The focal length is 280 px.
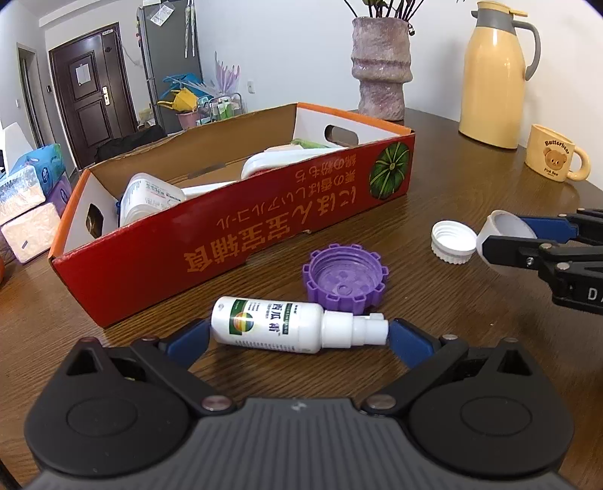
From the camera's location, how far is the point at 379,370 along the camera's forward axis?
0.472 ft

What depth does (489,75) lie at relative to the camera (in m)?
0.360

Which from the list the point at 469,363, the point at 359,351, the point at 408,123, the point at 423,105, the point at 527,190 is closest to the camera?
the point at 469,363

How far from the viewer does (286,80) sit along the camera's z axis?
1288 millimetres

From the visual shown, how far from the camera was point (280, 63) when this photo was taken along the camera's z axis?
1.252 meters

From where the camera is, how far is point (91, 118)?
3.040 meters

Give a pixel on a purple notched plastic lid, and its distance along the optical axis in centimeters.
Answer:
[345,277], 17.7 centimeters

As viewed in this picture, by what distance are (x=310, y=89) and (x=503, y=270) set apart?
4.173ft

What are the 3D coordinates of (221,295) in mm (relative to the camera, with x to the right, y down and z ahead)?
(-57, 32, 197)

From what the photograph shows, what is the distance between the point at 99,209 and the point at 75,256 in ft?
0.503

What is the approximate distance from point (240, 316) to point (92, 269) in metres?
0.104

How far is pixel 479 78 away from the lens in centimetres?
38.0

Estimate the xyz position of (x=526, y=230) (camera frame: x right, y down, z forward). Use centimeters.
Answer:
(16.8, -1.5, 15.9)

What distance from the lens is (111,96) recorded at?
305.6 centimetres

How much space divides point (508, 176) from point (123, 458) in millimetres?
486

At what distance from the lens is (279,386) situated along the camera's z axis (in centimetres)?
14.1

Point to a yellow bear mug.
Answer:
[553, 158]

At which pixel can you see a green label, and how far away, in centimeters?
[290,324], 13.6 centimeters

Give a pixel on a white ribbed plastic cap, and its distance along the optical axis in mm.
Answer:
(453,241), 203 mm

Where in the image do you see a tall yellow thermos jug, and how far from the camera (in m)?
[492,75], 0.356 m

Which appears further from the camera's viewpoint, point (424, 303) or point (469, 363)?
point (424, 303)

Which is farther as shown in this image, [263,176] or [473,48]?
[473,48]
